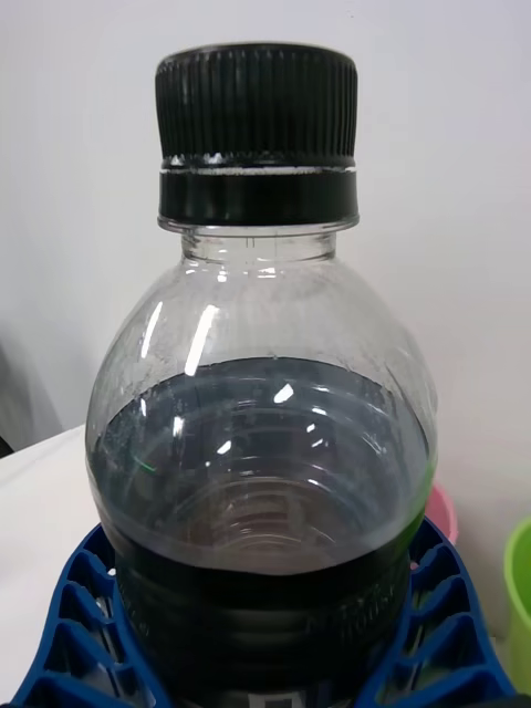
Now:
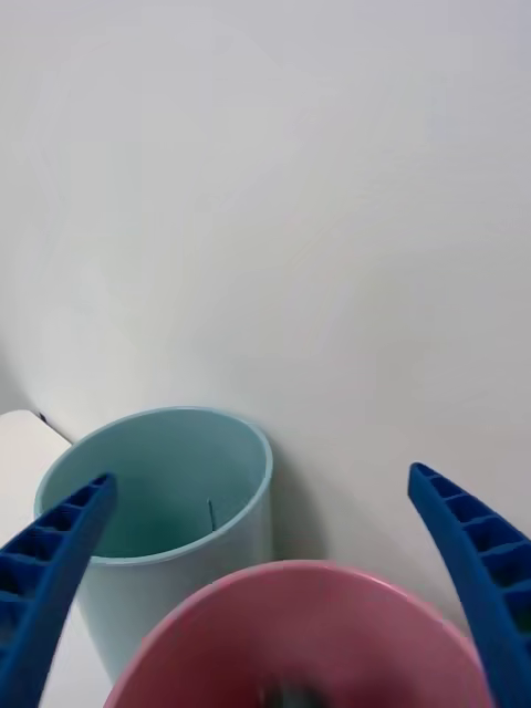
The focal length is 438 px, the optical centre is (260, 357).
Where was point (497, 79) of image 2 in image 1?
[424, 182]
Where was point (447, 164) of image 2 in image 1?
[406, 222]
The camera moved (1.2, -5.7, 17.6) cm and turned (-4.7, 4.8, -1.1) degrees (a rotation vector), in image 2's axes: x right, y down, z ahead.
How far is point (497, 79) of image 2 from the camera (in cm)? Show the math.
In image 1: (424, 182)
Lens distortion: too large to triangulate
Depth ≈ 17.2 cm
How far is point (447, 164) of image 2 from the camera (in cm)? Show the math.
In image 1: (406, 222)
Lens distortion: small
Without the rotation = (406, 222) rotated by (4.7, -4.8, 1.1) degrees = (373, 188)
Shift in x = 373 − 447 = -74 px
Pixels from centre = 373 − 260 = 113 px
Depth = (focal length × move right − pixels from centre × move ahead) ÷ shift = (438 × 1.2 − 113 × 17.6) ÷ (-74) = (525.6 − 1988.8) ÷ (-74) = -1463.2 ÷ (-74) = 19.8 cm
